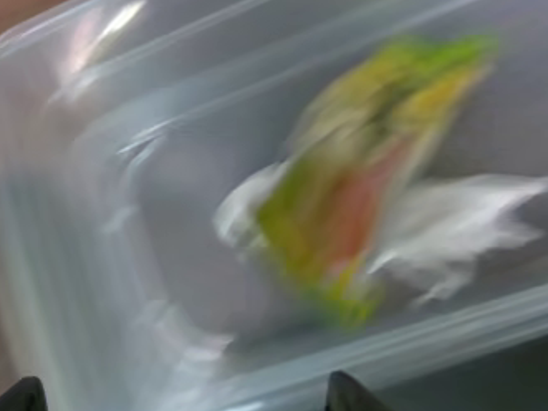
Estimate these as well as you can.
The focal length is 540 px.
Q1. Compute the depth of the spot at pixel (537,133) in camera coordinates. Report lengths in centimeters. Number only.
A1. 24.5

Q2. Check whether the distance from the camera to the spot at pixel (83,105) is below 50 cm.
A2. Yes

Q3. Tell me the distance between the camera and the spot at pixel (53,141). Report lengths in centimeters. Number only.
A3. 25.9

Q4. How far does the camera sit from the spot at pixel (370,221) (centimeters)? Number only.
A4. 19.9

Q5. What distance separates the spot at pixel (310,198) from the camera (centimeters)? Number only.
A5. 20.1

